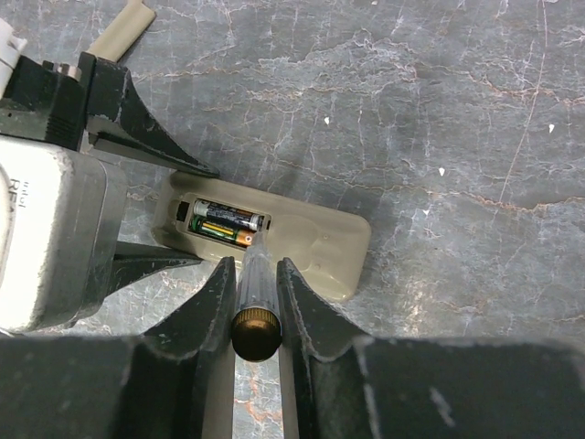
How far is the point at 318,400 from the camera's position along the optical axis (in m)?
0.052

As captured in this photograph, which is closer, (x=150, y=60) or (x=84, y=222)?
(x=84, y=222)

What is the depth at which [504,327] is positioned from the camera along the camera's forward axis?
216mm

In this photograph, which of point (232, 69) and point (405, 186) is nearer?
point (405, 186)

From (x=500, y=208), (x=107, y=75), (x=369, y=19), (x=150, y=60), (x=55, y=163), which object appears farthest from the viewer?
(x=150, y=60)

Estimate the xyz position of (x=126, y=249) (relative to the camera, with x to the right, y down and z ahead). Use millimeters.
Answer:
(-86, 15, 199)

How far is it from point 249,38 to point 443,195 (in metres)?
0.156

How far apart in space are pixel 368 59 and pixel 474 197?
0.100 metres

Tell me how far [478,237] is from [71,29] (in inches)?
12.51

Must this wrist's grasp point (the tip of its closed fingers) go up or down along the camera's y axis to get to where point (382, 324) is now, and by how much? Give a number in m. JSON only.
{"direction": "down", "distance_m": 0.042}

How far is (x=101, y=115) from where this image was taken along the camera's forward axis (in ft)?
0.443

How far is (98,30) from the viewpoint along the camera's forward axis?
28.3cm

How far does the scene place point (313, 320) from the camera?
88mm

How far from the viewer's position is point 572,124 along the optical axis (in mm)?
215

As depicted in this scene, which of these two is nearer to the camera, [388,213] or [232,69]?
[388,213]

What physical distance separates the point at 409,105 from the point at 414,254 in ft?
0.280

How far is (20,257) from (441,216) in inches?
8.00

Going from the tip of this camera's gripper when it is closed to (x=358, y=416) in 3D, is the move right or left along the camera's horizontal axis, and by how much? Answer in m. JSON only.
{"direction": "right", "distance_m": 0.019}

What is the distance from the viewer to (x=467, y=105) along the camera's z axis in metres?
0.226

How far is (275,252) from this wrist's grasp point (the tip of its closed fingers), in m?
0.074

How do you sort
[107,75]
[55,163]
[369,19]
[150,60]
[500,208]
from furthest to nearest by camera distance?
[150,60] > [369,19] > [500,208] > [107,75] > [55,163]

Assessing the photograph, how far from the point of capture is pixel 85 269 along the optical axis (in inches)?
3.61

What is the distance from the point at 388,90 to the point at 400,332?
0.458 ft

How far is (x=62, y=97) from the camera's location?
85 mm

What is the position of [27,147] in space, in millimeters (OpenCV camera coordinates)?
(-56, -15, 79)

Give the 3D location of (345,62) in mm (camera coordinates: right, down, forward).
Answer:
(32, -95, 242)

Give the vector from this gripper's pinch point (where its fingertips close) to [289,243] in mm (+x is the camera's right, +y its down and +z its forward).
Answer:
(11, -4, 73)
